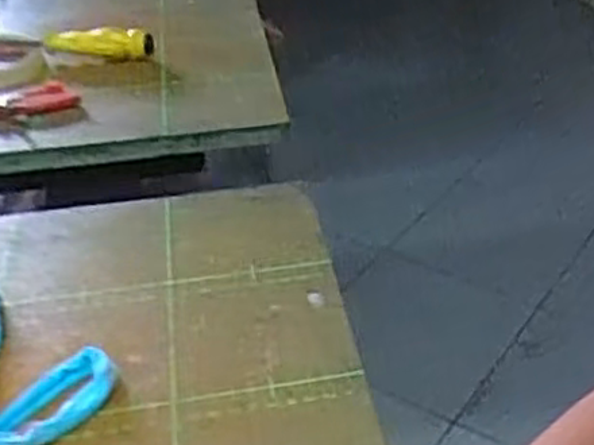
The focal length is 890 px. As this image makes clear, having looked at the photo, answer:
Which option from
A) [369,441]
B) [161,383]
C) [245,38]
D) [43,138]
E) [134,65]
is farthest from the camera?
[245,38]

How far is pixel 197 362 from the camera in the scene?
1.602ft

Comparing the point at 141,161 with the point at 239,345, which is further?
the point at 141,161

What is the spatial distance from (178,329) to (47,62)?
41.1cm

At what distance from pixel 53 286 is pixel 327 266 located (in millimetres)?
166

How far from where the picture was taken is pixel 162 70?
0.816m

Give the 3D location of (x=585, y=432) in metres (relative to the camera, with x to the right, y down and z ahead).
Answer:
(0.112, 0.082, 0.341)

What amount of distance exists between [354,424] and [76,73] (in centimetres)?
50.6

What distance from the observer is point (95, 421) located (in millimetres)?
453

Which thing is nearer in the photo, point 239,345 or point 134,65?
point 239,345

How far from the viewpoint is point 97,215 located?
0.610 m

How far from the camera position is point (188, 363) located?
48.7cm

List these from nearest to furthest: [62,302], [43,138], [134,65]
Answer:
[62,302] → [43,138] → [134,65]

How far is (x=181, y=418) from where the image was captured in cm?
45.4

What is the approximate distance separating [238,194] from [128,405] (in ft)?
0.644

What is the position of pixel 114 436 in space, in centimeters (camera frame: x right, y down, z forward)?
(-8.9, 10.5, 44.8)

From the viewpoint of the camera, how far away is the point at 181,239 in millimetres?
578

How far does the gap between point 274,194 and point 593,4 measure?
2.061m

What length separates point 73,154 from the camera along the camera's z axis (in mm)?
707

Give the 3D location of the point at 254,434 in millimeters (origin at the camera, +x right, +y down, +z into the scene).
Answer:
(-21, 105, 444)

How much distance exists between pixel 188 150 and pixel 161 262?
17.8 cm

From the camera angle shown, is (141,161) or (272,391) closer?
(272,391)

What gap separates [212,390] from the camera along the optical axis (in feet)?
1.537
